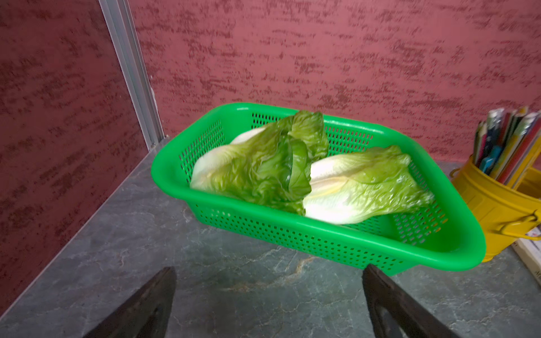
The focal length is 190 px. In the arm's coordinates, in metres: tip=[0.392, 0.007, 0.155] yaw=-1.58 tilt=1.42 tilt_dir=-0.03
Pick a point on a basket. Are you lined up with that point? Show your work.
Basket: pixel (322, 234)
Where the gripper would land, going straight down: below the image
Error right in the image ≈ 0.055 m
Error up in the image ≈ 0.063 m
Image right, in the arm's axes = (cos(yaw), sin(yaw)) = (cos(-1.58), sin(-1.58)) = (-0.009, -1.000)
Image up, in the arm's axes = (-sin(yaw), cos(yaw)) = (1.000, -0.009)
Move = error right · image right + error up · image up = 0.055 · (-0.009, -1.000) + 0.063 · (1.000, -0.009) = (0.063, -0.056) m
Target = tip + move = (0.392, 0.007) + (0.063, -0.056) = (0.455, -0.049) m
Distance to move = √(0.063² + (-0.056)²) = 0.084 m
Lined up (within 0.02 m)? 0.084 ≥ 0.02, so no
